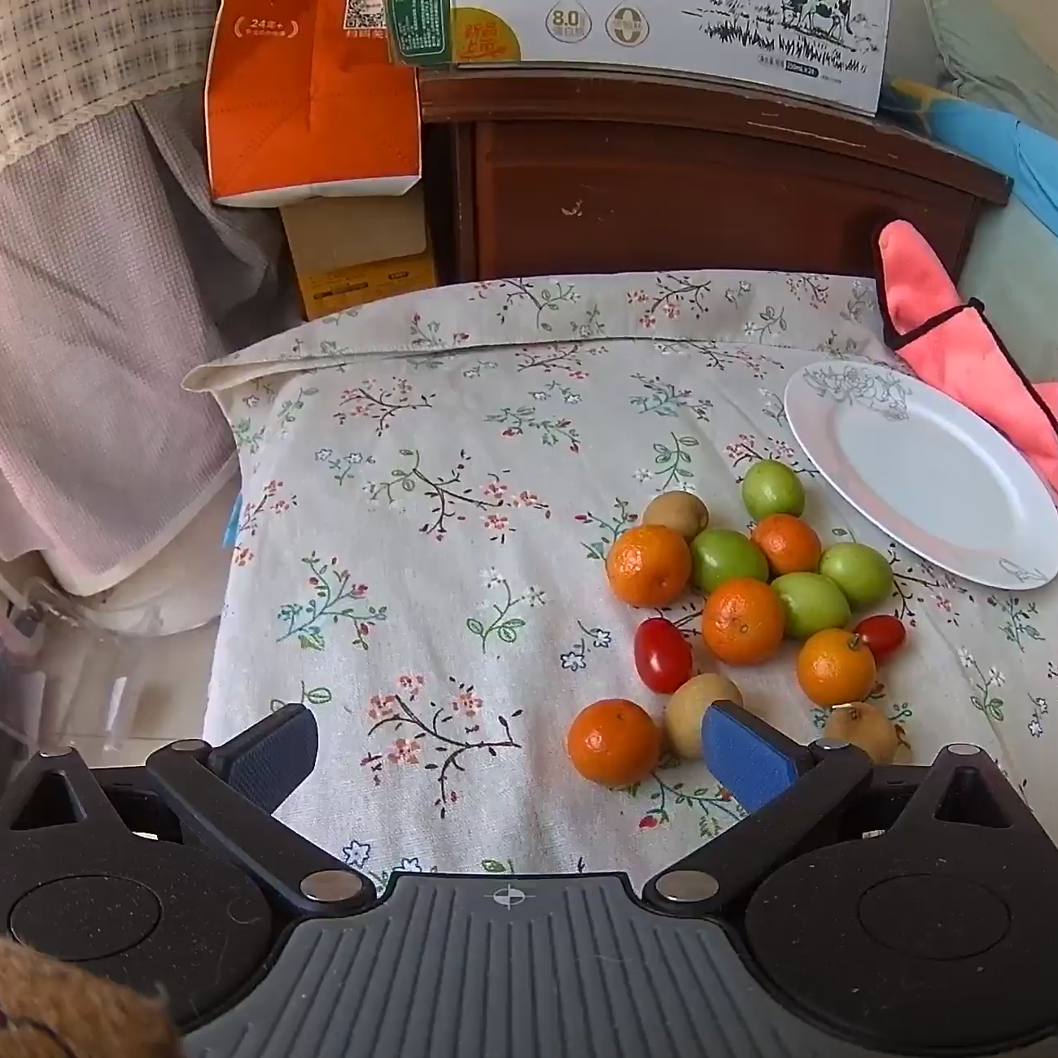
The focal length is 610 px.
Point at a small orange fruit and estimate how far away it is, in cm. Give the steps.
Pixel: (612, 744)
Endpoints: (582, 775), (645, 712)
Span in pixels = sqrt((645 - 582)^2 + (775 - 712)^2) = 89 px
Actual span: about 2.9 cm
Distance from the camera = focal length * actual span / span in pixels = 610 * 2.9 / 89 = 19.9 cm
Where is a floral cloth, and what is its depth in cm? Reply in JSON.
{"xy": [449, 456], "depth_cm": 30.1}
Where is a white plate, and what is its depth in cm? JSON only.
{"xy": [924, 468], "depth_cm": 30.2}
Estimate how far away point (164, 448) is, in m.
0.471
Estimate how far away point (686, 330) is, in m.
0.383
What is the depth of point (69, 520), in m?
0.429
